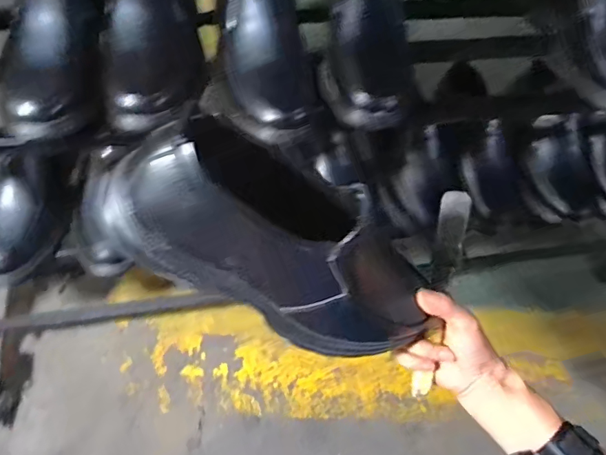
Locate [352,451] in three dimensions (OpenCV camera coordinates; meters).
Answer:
(0.095, 0.427, 0.899)

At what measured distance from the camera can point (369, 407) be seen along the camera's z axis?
93.2cm

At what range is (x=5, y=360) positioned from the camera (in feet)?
2.85

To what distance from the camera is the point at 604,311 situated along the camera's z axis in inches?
46.08

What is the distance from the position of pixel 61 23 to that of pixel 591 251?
1137 mm

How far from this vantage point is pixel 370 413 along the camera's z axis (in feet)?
3.04

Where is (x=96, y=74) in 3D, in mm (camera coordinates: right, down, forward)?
(-206, -153, 463)

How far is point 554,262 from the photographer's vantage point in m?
1.14

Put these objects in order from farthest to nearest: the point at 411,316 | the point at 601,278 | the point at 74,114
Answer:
the point at 601,278
the point at 74,114
the point at 411,316

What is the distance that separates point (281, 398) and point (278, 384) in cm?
2.8

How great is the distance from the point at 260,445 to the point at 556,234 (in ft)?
2.60

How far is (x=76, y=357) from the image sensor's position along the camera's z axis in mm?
904

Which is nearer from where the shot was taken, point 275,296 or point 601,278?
point 275,296

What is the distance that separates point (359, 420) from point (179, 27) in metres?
0.77

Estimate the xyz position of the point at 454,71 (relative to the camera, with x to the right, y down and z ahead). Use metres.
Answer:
(0.240, -0.247, 0.749)

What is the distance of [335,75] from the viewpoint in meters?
0.51

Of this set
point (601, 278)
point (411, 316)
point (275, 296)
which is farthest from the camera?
point (601, 278)

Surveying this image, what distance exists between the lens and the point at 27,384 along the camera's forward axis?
873 millimetres

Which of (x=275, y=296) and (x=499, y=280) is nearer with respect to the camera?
(x=275, y=296)

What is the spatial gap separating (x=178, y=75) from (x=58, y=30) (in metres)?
0.12

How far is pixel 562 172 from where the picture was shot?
75.5 cm

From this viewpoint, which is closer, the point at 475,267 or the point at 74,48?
the point at 74,48

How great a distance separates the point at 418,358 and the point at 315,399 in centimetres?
54.2
